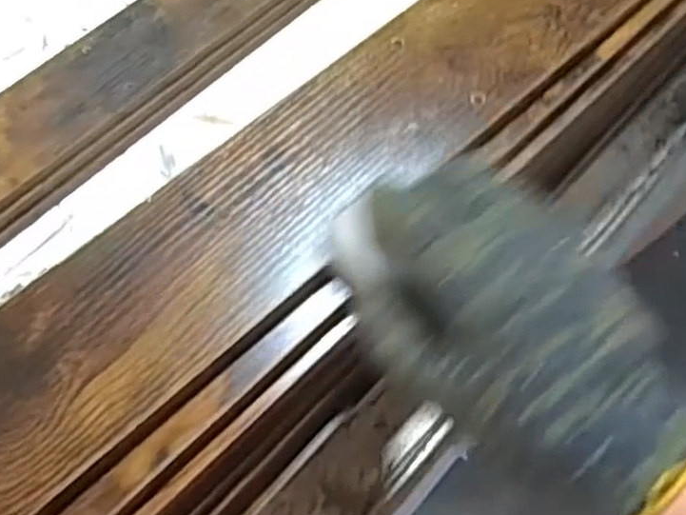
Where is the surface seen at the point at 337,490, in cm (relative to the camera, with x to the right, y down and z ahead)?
(-0.5, 13.3, 46.7)

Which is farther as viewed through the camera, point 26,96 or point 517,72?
point 26,96

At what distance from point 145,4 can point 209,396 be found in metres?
0.405

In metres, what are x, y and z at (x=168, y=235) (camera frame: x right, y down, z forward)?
(-0.082, -0.011, 0.347)

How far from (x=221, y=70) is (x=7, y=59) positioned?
0.202 metres

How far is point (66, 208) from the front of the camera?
555 mm

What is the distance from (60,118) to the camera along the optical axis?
54.5 cm

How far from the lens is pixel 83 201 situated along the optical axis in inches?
22.03

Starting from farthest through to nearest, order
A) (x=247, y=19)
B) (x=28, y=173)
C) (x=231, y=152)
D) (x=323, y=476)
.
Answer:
1. (x=247, y=19)
2. (x=28, y=173)
3. (x=323, y=476)
4. (x=231, y=152)

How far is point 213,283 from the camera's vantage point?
0.337 metres

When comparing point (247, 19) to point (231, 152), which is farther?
point (247, 19)

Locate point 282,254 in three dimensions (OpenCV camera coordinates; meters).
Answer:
(-0.028, -0.002, 0.344)

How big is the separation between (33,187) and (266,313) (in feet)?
0.919

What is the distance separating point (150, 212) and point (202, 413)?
9.6 centimetres

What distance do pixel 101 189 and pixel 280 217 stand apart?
0.865 feet

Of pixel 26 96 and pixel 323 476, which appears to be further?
pixel 26 96

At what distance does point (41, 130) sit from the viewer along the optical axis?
53.8 centimetres

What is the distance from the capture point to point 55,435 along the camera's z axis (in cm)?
30.5

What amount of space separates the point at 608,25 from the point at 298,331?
24.1 centimetres

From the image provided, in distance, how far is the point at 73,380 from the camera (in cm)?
31.5

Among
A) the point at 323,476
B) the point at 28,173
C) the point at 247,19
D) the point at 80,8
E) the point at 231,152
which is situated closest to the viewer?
the point at 231,152

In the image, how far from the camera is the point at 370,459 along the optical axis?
0.476 metres

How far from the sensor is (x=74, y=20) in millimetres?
660
